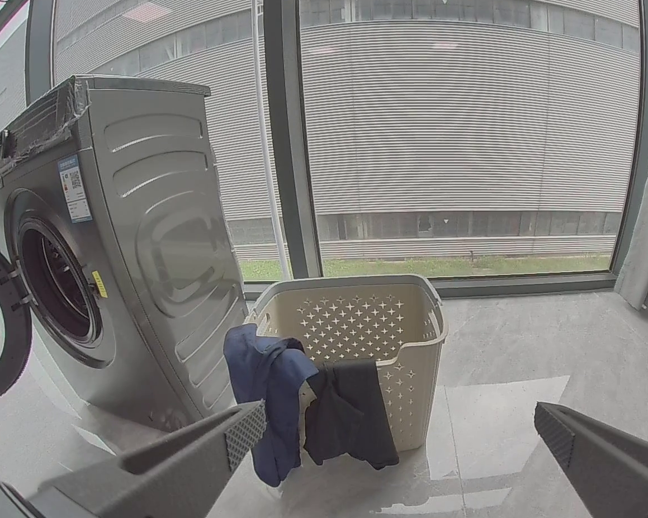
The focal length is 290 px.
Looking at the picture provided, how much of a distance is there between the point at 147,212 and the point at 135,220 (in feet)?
0.117

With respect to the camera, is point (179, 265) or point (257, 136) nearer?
point (179, 265)

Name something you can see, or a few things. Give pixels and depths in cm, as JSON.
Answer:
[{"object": "dark garment", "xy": [346, 412], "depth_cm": 45.4}, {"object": "blue garment", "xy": [265, 378], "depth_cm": 45.0}, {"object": "laundry basket", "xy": [410, 356], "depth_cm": 44.3}]

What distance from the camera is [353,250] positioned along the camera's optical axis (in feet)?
4.046

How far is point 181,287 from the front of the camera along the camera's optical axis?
646 mm

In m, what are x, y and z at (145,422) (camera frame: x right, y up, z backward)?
(-0.530, -0.454, -0.724)

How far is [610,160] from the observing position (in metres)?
0.799

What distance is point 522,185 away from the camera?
0.953 meters

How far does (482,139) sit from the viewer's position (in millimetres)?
925

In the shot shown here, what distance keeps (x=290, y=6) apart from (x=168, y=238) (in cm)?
85.9

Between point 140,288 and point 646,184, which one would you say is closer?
point 140,288

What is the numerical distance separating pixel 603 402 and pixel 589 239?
811 mm

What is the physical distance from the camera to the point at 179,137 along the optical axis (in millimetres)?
624

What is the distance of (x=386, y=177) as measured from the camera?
107.4 cm

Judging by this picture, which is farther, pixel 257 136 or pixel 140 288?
pixel 257 136

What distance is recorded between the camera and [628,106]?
0.681 metres

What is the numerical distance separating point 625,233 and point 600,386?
82.7 cm

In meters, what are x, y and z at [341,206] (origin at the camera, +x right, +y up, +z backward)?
(0.068, 0.211, -1.162)
